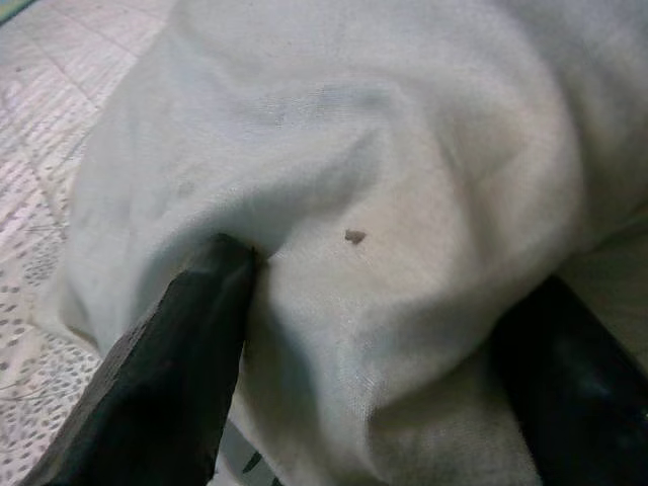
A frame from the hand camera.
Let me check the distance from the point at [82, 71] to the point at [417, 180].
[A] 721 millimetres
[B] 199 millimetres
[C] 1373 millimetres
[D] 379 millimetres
A
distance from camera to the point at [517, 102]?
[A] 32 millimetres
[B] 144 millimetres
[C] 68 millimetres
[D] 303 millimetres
C
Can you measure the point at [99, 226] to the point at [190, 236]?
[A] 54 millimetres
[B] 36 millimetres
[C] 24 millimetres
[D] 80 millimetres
D
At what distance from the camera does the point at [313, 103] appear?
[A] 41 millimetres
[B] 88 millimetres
B
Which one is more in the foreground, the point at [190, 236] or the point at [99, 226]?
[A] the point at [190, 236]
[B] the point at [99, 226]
A
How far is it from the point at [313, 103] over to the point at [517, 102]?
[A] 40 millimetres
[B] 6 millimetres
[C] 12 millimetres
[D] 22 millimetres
A
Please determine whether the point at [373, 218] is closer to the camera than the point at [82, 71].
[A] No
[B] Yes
B
